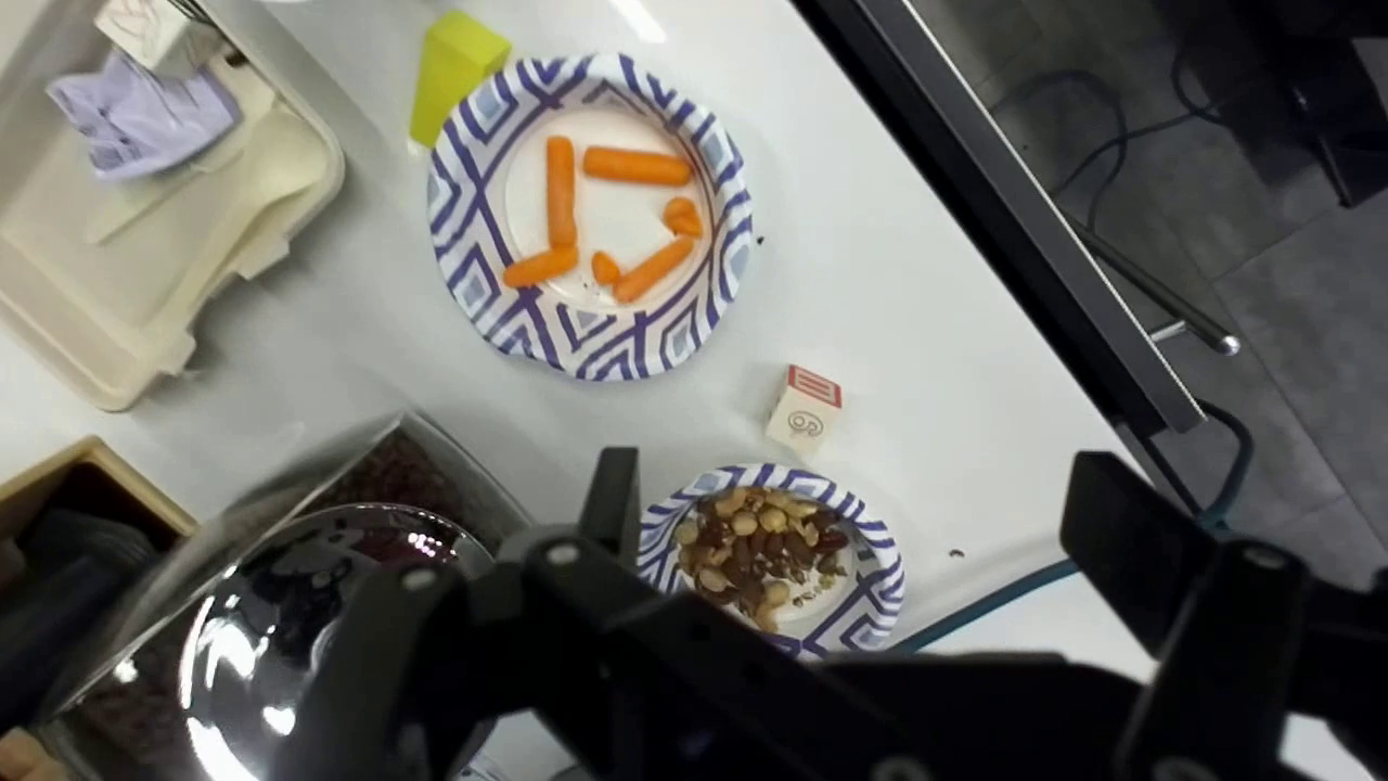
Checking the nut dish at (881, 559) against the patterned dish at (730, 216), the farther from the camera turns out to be the nut dish.
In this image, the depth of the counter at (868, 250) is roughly 38.1 cm.
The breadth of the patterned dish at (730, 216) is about 14.8 cm.
